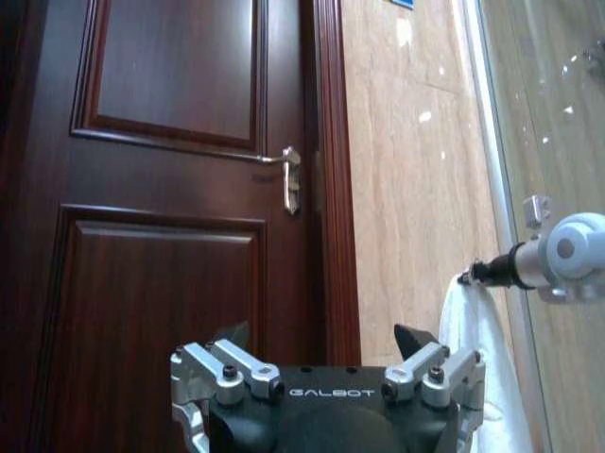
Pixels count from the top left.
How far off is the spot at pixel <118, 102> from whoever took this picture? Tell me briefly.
700 mm or so.

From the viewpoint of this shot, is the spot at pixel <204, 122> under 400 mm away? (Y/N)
N

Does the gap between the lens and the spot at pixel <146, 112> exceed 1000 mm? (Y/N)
N

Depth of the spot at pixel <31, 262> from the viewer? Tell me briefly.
Its depth is about 583 mm.

